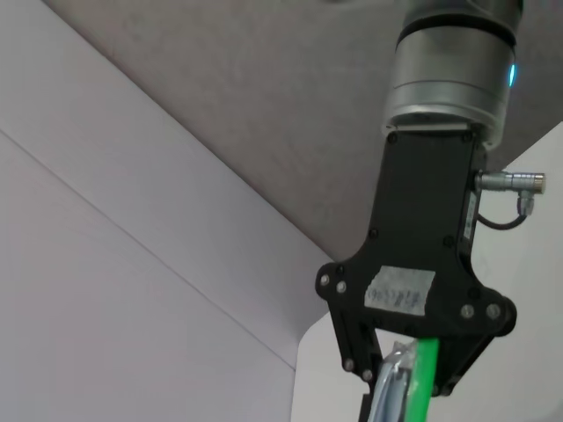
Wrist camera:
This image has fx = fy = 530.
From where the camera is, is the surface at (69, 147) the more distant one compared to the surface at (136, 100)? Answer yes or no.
no
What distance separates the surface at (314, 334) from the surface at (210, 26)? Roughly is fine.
52 cm
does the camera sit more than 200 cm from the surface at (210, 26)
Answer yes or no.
no
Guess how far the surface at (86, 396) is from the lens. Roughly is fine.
48 cm
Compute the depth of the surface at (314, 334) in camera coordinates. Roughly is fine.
74 cm
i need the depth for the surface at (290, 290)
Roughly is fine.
85 cm
